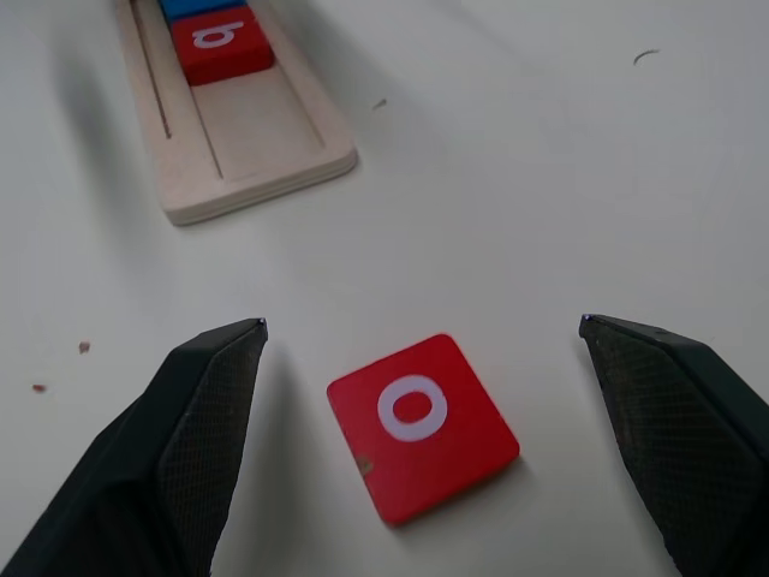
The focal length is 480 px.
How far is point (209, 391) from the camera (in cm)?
7.0
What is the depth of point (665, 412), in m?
0.07
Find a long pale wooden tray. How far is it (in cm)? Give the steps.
Pixel: (242, 141)
Endpoints: (140, 115), (310, 72)
Span in pixels = sqrt((310 - 140)^2 + (115 - 72)^2) = 175 px
Physical span: about 6.2 cm
Depth = focal length * physical span / span in pixels = 480 * 6.2 / 175 = 17.0 cm
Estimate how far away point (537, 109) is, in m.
0.17
